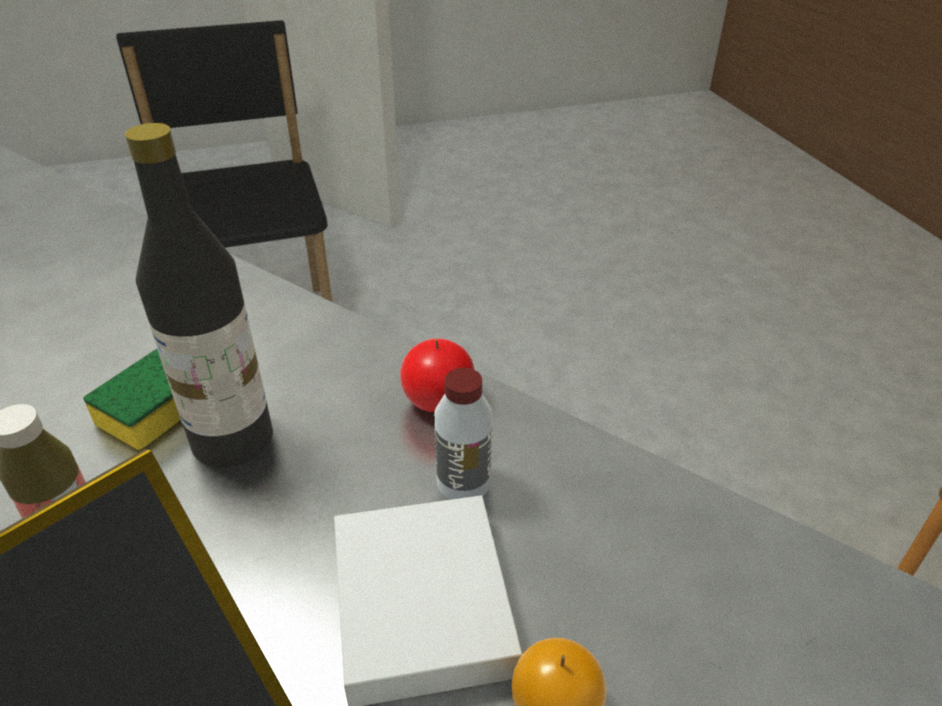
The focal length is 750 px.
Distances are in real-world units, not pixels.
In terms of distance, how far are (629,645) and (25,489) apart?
444 mm

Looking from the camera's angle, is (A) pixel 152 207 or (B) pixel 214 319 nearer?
(A) pixel 152 207

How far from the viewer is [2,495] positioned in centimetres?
65.6

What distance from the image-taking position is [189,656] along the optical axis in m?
0.438

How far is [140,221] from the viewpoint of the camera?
103.1 cm

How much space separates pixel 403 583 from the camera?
55.3 centimetres

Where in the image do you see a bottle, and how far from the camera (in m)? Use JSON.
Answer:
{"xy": [463, 436], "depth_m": 0.602}

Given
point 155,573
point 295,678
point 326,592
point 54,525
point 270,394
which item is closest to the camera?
point 54,525

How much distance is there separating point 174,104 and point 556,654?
6.455 ft

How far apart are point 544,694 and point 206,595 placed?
0.215 m

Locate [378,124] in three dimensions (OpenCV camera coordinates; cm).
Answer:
(-31.8, -78.8, 259.1)

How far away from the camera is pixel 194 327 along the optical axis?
1.917 feet

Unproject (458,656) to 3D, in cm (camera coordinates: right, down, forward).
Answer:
(-0.9, 20.5, 50.8)

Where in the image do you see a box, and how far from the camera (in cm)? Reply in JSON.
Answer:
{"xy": [421, 602], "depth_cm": 54.1}

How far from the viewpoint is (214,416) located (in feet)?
2.111

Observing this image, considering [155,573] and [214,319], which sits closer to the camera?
[155,573]

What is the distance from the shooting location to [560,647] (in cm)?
48.9

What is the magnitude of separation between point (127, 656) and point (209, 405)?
25.3 cm

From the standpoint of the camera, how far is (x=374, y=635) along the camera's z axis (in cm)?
52.1
